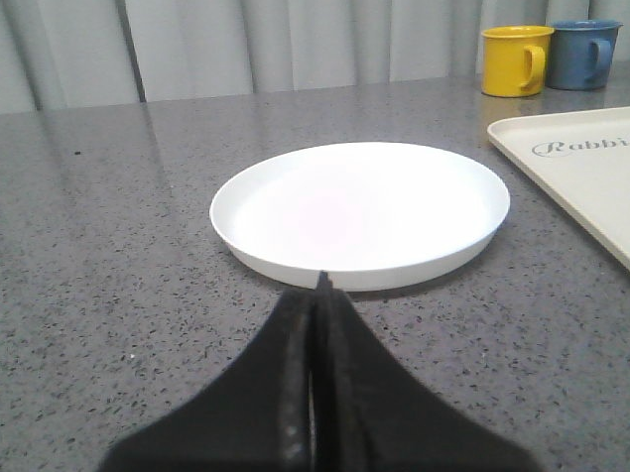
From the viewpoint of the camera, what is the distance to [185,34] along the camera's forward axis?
644 millimetres

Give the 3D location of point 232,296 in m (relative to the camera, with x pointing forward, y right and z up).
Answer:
(0.259, -0.043, -0.032)

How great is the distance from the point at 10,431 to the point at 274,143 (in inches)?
13.61

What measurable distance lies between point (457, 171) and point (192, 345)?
22.3cm

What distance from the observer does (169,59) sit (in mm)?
658

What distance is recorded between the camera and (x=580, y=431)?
0.173 metres

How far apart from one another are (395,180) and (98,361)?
23.5 centimetres

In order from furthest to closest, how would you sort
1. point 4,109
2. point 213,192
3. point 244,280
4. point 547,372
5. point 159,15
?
point 4,109, point 159,15, point 213,192, point 244,280, point 547,372

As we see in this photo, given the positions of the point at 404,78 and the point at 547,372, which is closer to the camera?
the point at 547,372

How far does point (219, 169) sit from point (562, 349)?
31.0 centimetres

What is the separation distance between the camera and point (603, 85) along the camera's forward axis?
1.863 feet

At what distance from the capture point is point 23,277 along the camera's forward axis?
0.965 feet

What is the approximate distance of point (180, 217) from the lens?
13.75 inches

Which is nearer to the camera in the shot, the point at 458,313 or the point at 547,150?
the point at 458,313

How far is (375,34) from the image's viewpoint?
667 millimetres

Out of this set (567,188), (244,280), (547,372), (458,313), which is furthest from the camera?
(567,188)

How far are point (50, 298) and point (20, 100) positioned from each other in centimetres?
54.3

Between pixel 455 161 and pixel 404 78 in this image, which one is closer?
pixel 455 161

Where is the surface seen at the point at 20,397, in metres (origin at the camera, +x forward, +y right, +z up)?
(0.209, -0.123, -0.067)

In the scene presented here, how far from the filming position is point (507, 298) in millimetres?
239

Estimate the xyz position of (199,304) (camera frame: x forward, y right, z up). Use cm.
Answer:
(25.5, -6.0, -3.6)

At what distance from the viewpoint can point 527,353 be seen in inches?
8.15

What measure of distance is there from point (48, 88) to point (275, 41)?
0.332 meters
